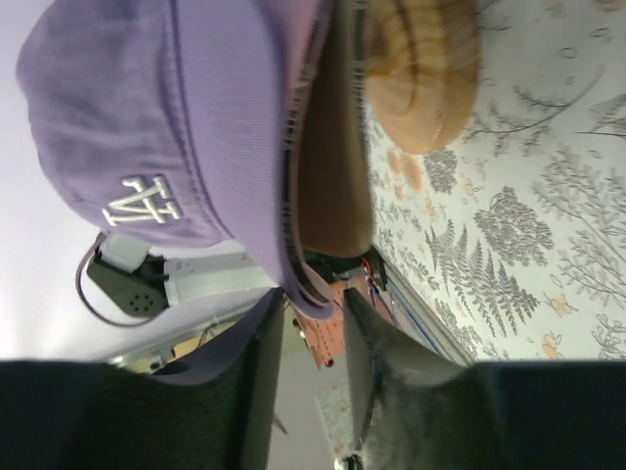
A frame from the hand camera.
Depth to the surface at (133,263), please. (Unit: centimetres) 55.5 cm
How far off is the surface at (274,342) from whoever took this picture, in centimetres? 13.8 cm
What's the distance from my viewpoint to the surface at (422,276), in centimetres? 44.9 cm
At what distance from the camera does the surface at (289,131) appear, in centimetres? 11.4 cm
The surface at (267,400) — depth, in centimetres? 12.0 cm
